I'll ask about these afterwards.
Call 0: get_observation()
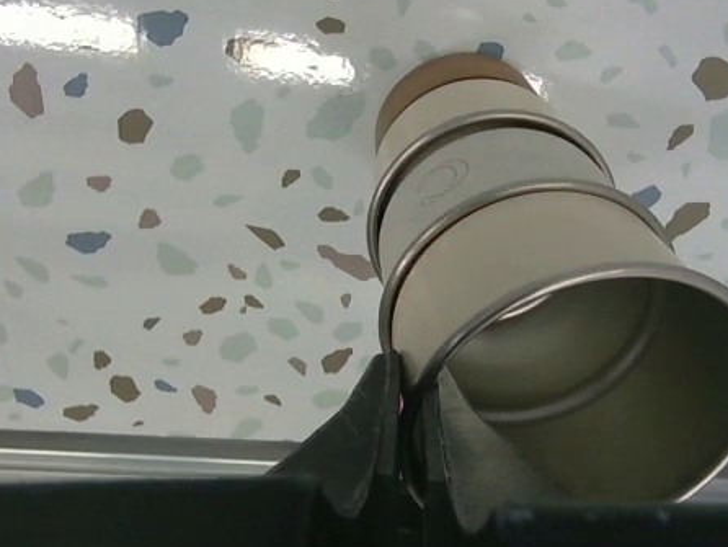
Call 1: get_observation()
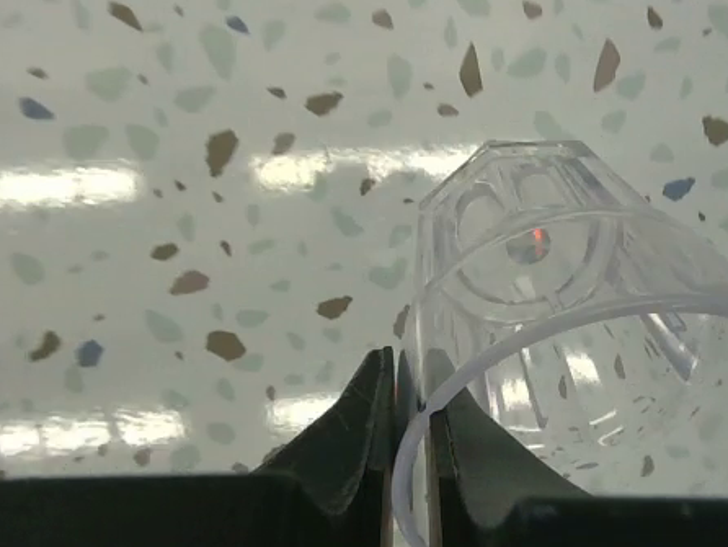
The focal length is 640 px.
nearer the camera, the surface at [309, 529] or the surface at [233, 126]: The surface at [309, 529]
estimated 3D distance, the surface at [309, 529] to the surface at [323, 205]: 12.1 in
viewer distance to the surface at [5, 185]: 13.4 in
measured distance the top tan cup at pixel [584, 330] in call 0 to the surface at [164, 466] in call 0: 10.9 in
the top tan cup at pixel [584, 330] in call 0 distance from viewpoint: 6.8 in
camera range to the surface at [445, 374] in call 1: 4.9 in
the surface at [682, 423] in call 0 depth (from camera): 5.8 in
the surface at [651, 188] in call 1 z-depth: 13.7 in
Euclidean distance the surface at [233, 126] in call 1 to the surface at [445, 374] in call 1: 9.8 in
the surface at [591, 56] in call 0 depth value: 9.8 in
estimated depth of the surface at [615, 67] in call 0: 9.9 in
